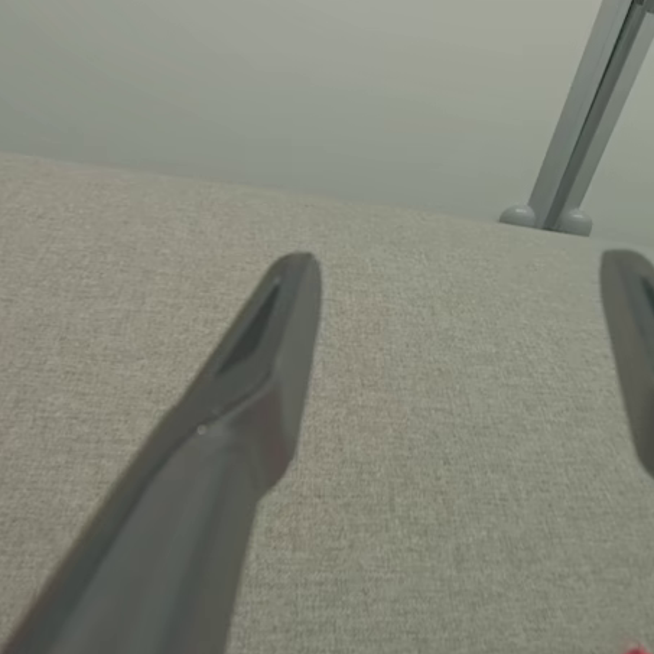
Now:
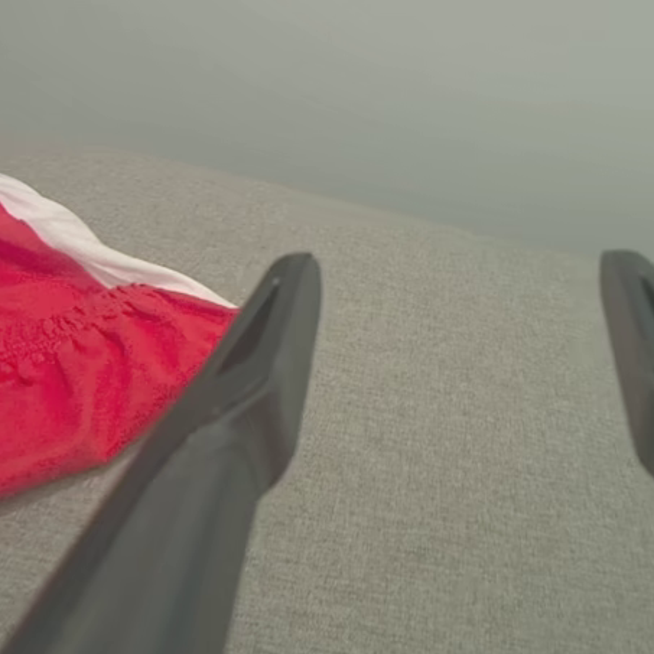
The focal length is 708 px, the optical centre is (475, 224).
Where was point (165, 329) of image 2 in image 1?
out of view
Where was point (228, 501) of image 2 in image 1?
on the gripper
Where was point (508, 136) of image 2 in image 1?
[340, 80]
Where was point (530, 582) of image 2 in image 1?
[308, 645]
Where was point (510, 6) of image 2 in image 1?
out of view
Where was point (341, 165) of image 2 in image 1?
[150, 126]
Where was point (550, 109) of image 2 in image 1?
[384, 47]
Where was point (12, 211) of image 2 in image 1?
out of view
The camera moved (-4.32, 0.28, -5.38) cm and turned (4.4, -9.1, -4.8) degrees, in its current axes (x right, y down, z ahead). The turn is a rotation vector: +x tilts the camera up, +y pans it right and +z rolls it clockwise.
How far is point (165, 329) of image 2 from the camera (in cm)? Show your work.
Match in image 1: out of view, so can't triangulate
Depth ≈ 25.4 cm
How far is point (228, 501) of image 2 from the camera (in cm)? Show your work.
Match in image 1: it moves with the camera, so can't triangulate
Depth ≈ 6.9 cm
